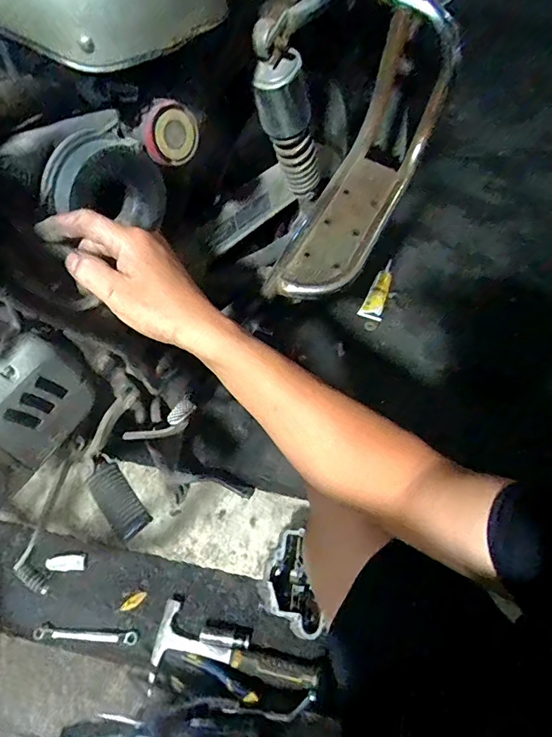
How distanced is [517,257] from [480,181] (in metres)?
0.316

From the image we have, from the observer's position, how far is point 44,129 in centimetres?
36.2

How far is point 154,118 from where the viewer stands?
391mm

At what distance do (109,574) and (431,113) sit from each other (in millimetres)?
964

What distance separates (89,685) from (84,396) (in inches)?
18.64

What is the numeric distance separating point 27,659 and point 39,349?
55.3cm

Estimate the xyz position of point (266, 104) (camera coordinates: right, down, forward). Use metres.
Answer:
(-0.011, -0.304, 0.523)

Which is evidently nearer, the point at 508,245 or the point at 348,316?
the point at 348,316

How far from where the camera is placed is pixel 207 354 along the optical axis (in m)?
0.362

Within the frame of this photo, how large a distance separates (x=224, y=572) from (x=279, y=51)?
75.1 centimetres

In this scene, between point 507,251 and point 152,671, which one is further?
point 507,251

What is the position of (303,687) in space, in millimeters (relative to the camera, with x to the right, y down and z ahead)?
(41, 474, 676)

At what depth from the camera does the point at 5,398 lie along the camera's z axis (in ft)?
1.425

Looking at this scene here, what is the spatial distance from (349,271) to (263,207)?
174 mm

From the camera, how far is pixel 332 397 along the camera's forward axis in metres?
0.391

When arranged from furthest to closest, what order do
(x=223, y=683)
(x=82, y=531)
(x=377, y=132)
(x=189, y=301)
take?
1. (x=377, y=132)
2. (x=82, y=531)
3. (x=223, y=683)
4. (x=189, y=301)

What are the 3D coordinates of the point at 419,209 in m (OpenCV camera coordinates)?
(0.358, -0.397, 1.134)

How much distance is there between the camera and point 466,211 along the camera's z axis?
1.168m

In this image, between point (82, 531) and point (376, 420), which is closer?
point (376, 420)

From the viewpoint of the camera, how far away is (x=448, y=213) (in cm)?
114.9

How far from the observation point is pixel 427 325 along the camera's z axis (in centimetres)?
110.8

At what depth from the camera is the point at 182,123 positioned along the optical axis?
15.99 inches

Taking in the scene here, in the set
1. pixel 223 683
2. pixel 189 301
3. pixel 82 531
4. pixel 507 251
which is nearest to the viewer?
pixel 189 301
